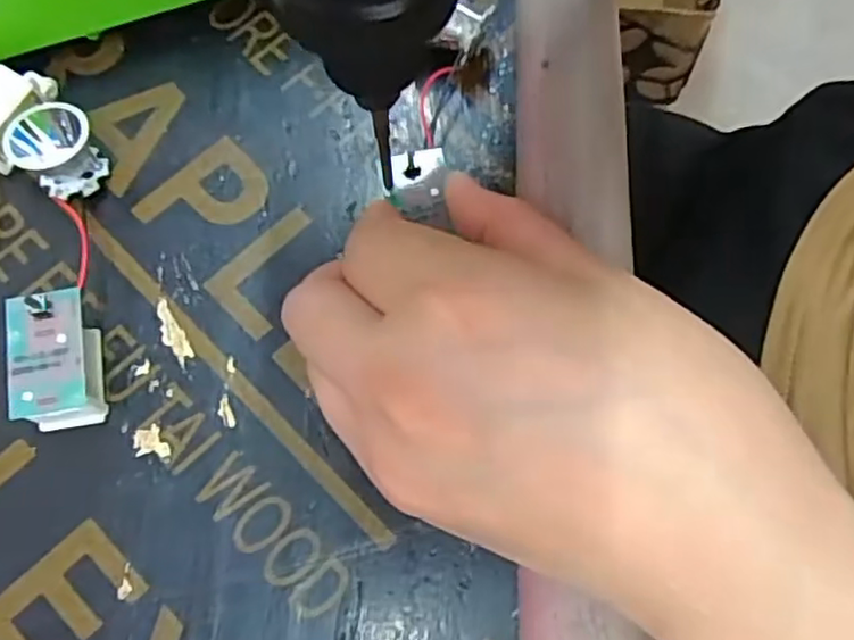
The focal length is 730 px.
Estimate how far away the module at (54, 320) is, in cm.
20.1
